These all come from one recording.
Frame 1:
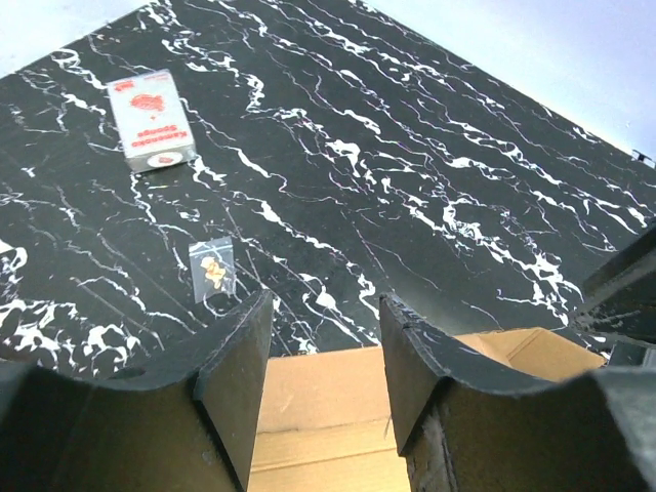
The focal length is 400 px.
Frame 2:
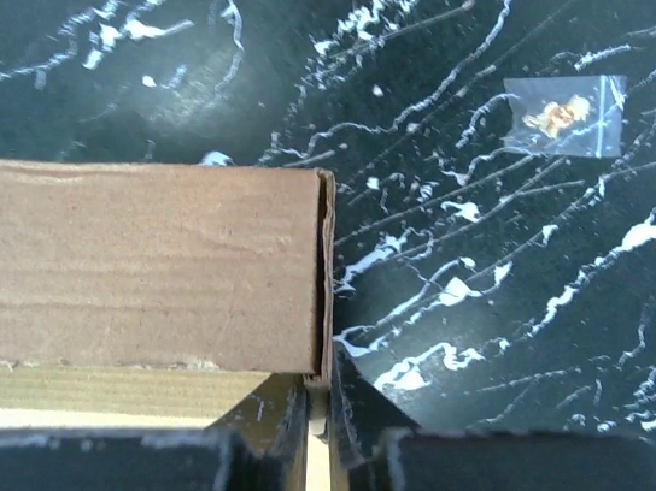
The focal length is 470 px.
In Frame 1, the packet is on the left.
